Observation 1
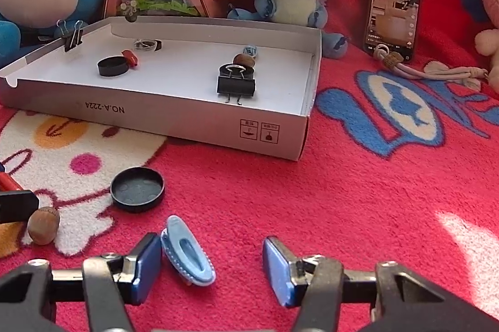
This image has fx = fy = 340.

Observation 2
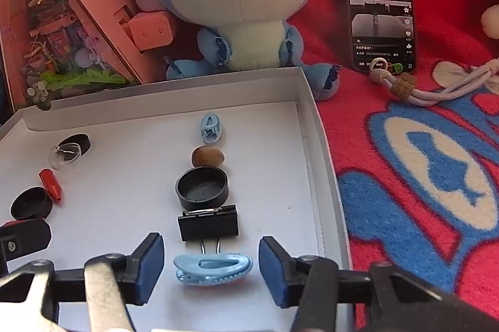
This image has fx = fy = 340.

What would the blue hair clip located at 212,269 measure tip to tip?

3.9cm.

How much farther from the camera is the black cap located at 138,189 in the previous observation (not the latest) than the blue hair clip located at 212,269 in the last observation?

4.2cm.

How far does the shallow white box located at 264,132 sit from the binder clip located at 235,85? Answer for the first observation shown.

8.8cm.

